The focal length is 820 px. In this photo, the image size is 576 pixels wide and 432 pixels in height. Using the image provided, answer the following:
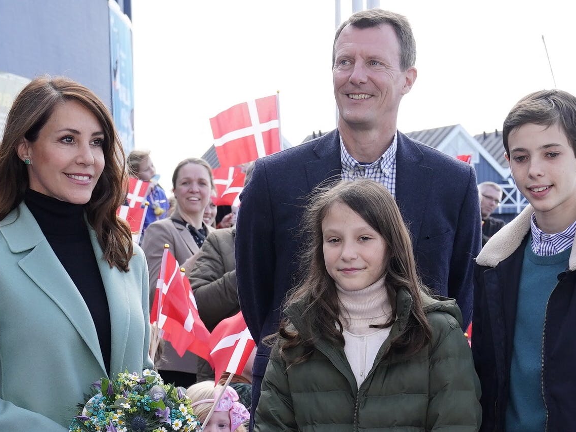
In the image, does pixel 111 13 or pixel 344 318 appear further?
pixel 111 13

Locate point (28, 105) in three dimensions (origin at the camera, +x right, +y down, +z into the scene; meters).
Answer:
(-0.93, -0.39, 2.93)

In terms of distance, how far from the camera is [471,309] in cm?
373

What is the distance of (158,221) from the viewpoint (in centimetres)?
652

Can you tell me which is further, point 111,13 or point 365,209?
point 111,13

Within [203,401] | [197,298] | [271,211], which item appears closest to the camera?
[271,211]

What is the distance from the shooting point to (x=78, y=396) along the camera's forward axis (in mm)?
2843

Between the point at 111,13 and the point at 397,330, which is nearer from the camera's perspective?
the point at 397,330

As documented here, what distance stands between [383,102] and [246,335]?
2188mm

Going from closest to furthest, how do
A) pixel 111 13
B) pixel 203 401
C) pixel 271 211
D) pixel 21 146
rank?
pixel 21 146, pixel 271 211, pixel 203 401, pixel 111 13

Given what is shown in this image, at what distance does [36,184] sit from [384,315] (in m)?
1.39

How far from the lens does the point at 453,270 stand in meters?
3.61

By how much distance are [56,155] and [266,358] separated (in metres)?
1.22

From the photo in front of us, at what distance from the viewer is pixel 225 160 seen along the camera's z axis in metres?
7.70

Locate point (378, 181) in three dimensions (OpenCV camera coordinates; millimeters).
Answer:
(384, -148, 3515)

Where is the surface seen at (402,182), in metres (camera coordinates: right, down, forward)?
(0.48, -0.14, 3.47)

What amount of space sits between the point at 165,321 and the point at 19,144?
2.69m

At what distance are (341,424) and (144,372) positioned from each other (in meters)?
0.74

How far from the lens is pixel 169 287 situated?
5481mm

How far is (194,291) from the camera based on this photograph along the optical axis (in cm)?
573

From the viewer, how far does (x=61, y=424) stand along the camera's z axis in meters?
2.80

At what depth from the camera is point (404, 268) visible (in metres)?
3.18

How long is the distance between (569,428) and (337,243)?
107cm
